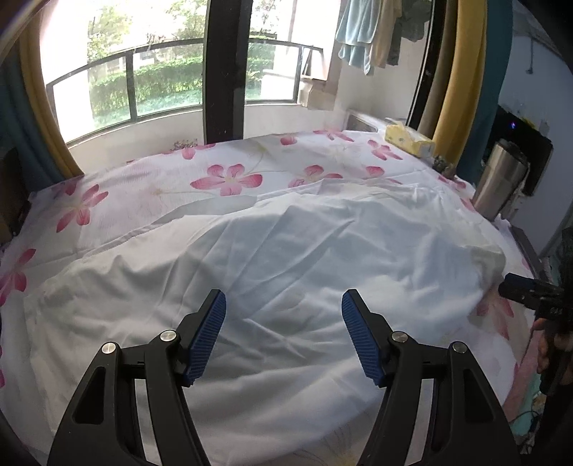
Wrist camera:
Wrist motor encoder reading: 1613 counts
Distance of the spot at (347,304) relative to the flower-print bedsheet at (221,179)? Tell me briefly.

My estimate is 25.9 cm.

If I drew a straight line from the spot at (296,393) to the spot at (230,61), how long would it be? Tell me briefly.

My estimate is 53.5 cm.

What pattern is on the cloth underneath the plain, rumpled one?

Pink flowers on white

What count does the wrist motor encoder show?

1613 counts

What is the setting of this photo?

It is an indoor room with large windows, where a broad surface is covered in cloth.

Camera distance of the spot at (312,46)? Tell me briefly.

Its depth is about 149.8 cm.

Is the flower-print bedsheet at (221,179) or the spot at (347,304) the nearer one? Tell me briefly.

The spot at (347,304), it seems.

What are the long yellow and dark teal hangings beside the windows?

Curtains

